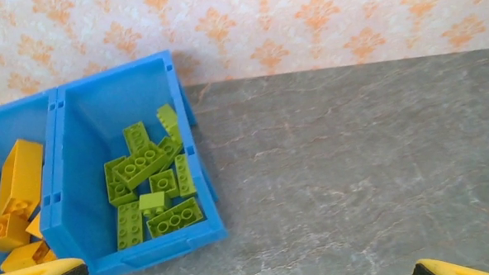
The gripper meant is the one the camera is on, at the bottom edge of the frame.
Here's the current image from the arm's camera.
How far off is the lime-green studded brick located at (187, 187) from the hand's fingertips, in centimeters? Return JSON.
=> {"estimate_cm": 33.2}
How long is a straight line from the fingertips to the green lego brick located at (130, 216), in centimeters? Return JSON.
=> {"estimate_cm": 35.3}
